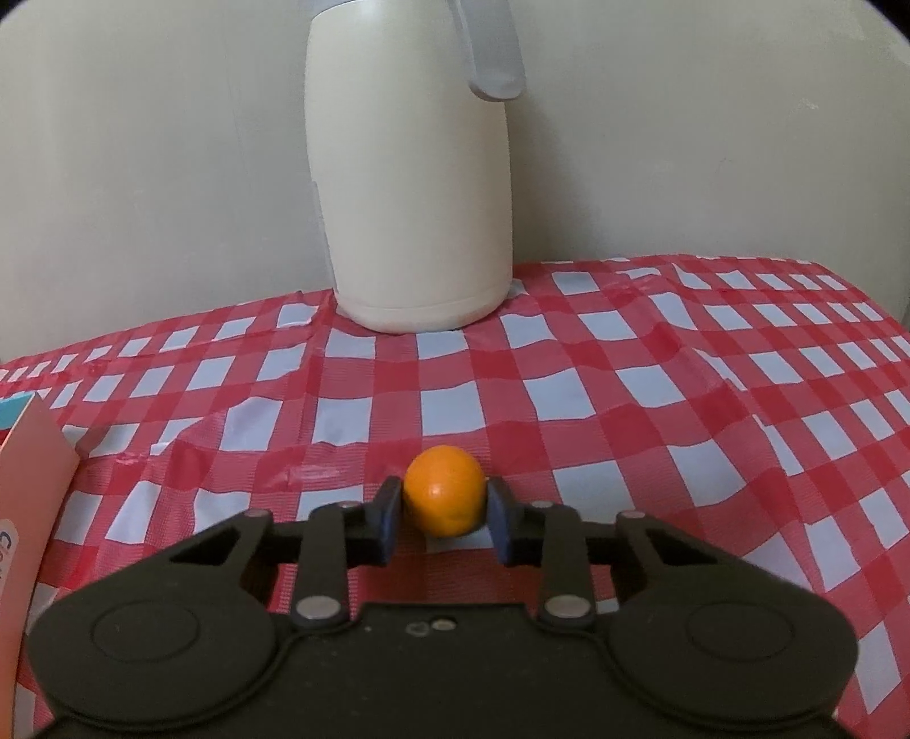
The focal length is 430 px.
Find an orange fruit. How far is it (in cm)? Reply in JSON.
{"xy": [443, 481], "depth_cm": 12.5}
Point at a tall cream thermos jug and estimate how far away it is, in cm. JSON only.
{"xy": [409, 83], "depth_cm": 17.3}
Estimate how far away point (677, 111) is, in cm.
28.7
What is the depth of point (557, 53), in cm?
26.1
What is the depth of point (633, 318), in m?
0.26
